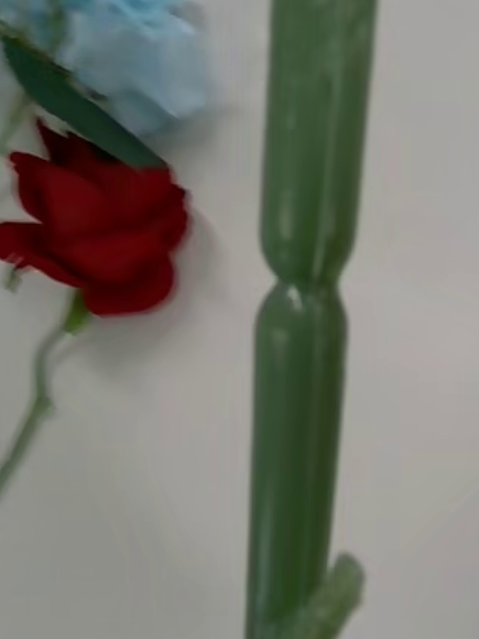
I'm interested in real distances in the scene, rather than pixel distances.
[INFO] distance between the spot at pixel (x=17, y=67) and the spot at pixel (x=459, y=584): 0.290 m
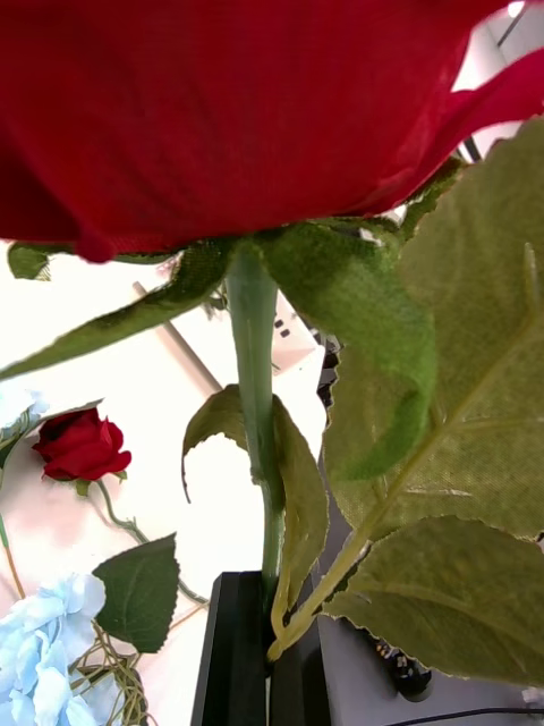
[INFO] distance between the spot at pixel (x=291, y=376) and the spot at pixel (x=52, y=298): 0.492 m
